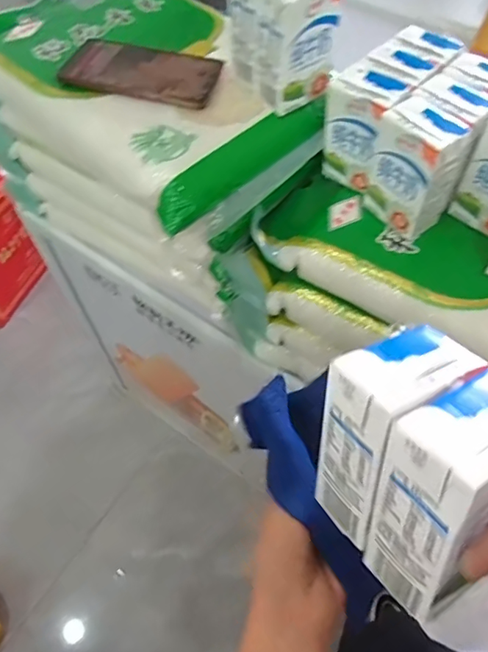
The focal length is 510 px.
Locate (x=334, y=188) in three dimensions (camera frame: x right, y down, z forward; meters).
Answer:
(0.101, -0.154, 0.564)

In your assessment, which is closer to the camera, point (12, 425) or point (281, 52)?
point (281, 52)

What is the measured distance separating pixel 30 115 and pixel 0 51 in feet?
0.273

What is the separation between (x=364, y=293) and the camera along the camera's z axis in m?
0.484

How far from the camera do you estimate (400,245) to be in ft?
1.608

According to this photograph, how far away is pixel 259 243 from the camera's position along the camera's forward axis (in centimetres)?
53.2

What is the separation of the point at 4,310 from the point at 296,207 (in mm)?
1284

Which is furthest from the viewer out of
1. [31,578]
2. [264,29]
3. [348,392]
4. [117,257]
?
[31,578]

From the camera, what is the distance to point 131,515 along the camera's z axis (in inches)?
58.33

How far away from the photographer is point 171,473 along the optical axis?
155.3 cm

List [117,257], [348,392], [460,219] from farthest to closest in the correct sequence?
[117,257] → [460,219] → [348,392]

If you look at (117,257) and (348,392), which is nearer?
(348,392)

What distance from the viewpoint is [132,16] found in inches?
24.15

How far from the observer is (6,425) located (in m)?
1.563

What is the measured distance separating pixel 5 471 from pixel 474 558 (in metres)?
1.578

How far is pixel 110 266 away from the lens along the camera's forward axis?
79.3cm

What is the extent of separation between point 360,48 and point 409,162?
87.9cm

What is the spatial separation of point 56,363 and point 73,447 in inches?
10.98

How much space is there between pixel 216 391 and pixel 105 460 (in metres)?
0.919

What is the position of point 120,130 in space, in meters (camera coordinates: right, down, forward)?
(-0.121, -0.192, 0.497)

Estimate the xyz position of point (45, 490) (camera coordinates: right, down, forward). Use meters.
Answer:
(-0.618, 0.511, 1.571)

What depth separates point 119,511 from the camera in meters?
1.473

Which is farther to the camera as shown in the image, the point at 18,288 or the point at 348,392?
the point at 18,288
